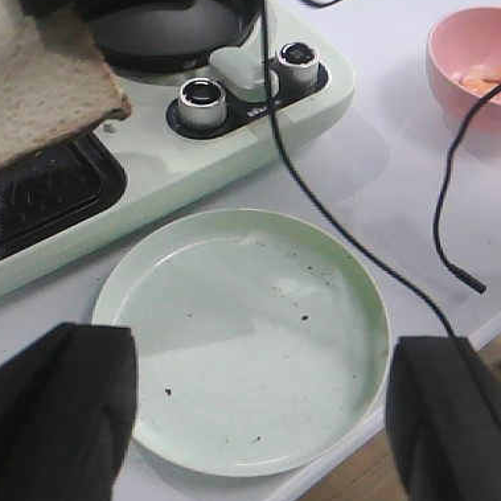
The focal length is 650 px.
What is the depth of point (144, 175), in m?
0.428
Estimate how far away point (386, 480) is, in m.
1.135
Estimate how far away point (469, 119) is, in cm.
52.0
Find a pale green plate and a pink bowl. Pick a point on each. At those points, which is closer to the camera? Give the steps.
Pale green plate: at (255, 315), depth ≈ 42.9 cm
Pink bowl: at (499, 37), depth ≈ 58.7 cm
Depths: 42.9 < 58.7
Answer: pale green plate
